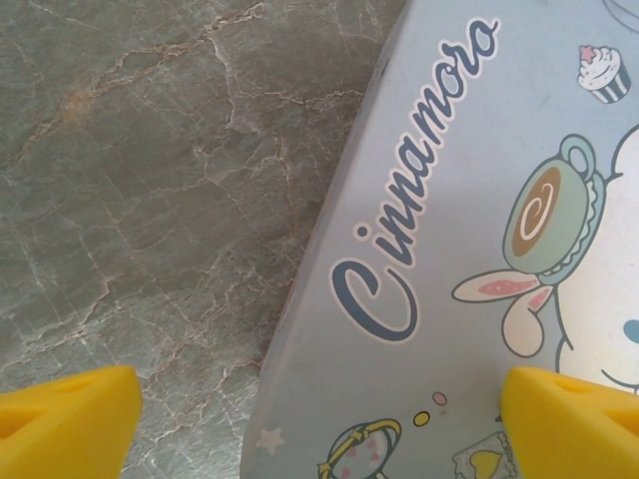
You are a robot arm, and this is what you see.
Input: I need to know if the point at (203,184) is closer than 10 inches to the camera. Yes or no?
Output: yes
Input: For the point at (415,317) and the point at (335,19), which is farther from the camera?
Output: the point at (335,19)
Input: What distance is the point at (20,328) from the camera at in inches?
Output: ~5.9 inches
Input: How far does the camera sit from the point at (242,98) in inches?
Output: ~6.5 inches
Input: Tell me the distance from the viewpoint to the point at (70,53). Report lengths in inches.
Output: ~6.2 inches
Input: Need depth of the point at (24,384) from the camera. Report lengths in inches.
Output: ~5.9 inches
